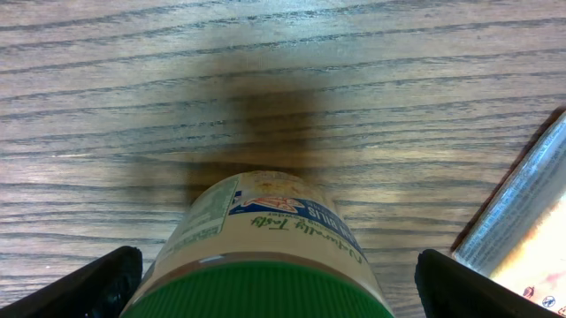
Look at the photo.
Between point [66, 89] and point [279, 71], what's the distance?
A. 39 mm B. 156 mm C. 78 mm D. 311 mm
C
Between point [396, 186] and point [333, 111], what's the distance?
A. 41 mm B. 90 mm
A
Between point [164, 59] and point [422, 294], what's the distance?
A. 118 mm B. 78 mm C. 179 mm
A
So how far away from us is point [333, 111] in this picture?
A. 109 mm B. 53 mm C. 76 mm D. 155 mm
A
Looking at this photo, what's the depth of point [239, 77]?
A. 196 mm B. 105 mm
B
